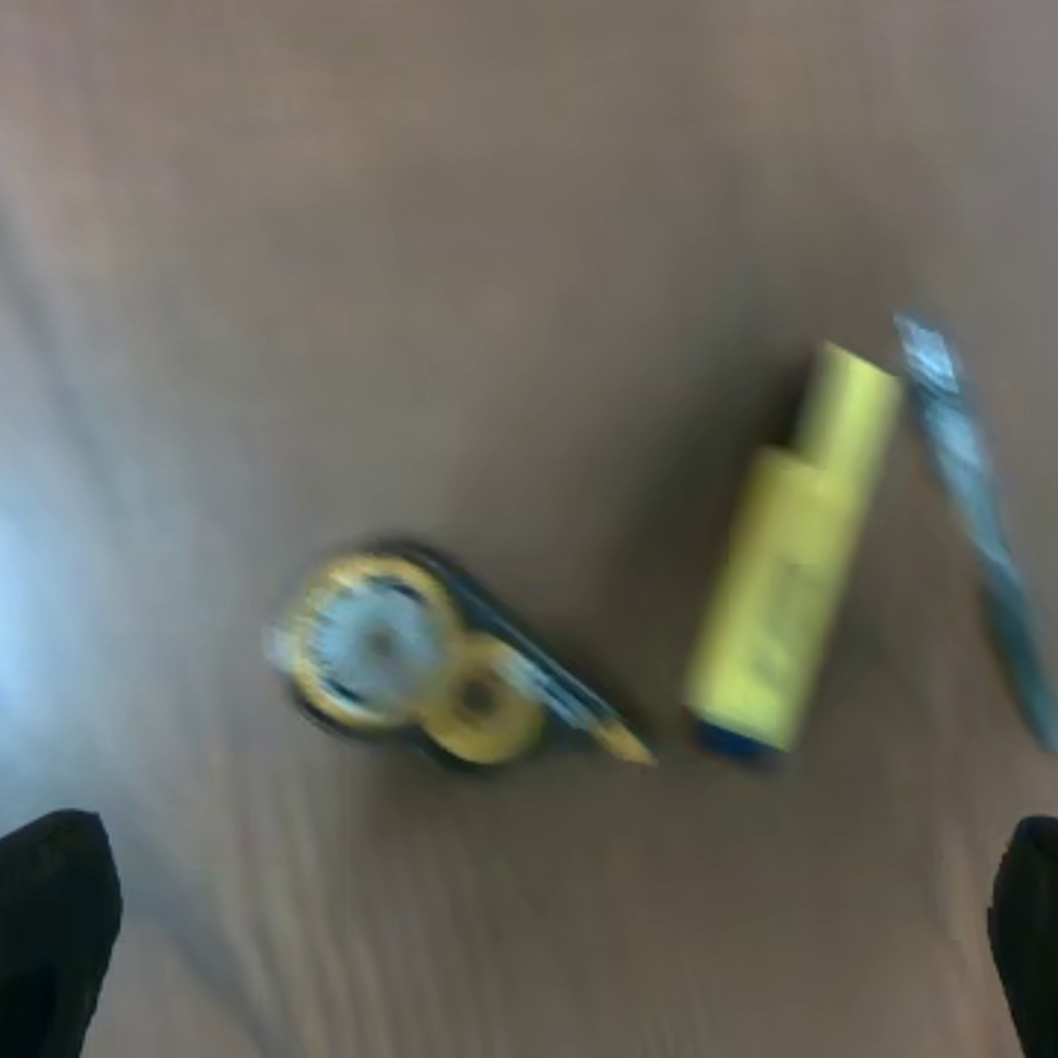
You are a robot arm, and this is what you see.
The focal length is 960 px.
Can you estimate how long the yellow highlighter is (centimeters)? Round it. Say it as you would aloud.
twelve centimetres
